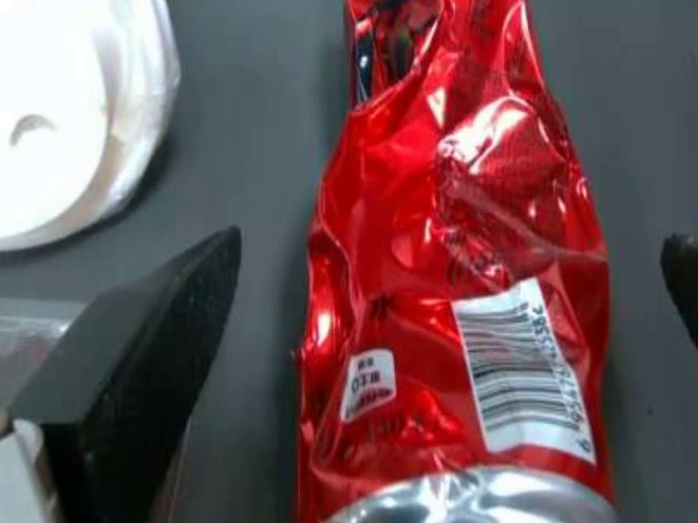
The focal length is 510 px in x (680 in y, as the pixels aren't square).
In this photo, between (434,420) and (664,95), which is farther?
(664,95)

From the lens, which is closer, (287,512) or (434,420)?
(434,420)

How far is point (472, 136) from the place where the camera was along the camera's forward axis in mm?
106

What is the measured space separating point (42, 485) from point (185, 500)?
0.061 m

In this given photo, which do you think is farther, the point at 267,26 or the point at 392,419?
the point at 267,26

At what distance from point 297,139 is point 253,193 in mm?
21

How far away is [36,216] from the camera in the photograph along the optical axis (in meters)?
0.142

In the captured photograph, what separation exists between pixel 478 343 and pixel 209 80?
0.442ft

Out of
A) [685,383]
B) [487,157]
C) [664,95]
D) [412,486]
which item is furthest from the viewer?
[664,95]

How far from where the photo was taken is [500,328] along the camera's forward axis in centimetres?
8.7

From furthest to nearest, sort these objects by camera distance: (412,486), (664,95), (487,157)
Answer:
(664,95) → (487,157) → (412,486)

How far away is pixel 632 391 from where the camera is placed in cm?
12.9

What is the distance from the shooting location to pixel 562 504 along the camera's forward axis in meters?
0.074

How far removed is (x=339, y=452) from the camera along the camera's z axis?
84mm

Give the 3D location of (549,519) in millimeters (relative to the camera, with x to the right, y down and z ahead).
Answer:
(29, 28, 73)

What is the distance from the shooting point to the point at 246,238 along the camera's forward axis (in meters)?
0.157

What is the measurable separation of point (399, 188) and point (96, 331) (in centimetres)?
5.7

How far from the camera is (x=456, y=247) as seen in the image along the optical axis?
0.310 ft

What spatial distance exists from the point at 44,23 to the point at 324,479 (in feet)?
0.323

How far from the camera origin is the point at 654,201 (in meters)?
0.152

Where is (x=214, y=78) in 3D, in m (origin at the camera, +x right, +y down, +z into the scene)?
(-0.047, -0.049, 0.185)

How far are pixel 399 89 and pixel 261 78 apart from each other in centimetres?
8.4

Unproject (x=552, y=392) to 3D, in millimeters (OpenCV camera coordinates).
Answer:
(34, 16, 82)
